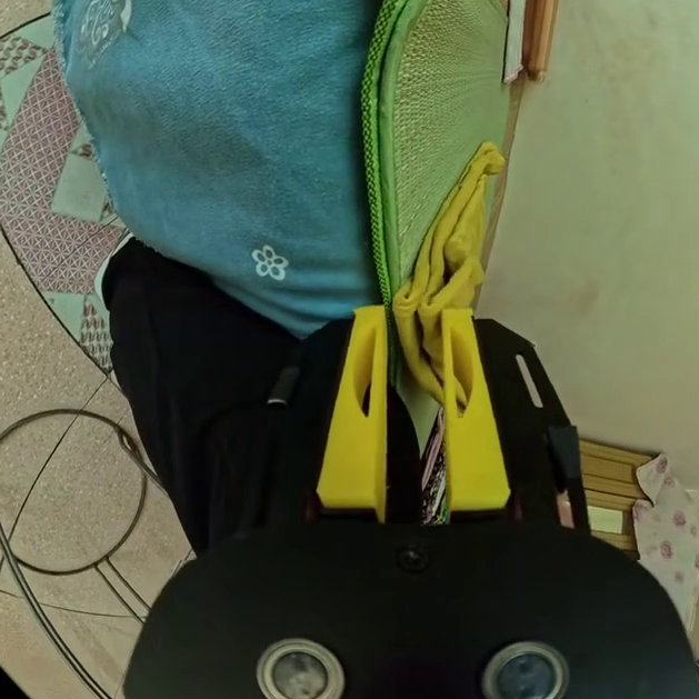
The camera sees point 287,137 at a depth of 201 mm.
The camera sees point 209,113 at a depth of 197 mm.
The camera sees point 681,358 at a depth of 1532 mm.
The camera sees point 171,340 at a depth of 423 mm.
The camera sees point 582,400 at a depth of 2444 mm.
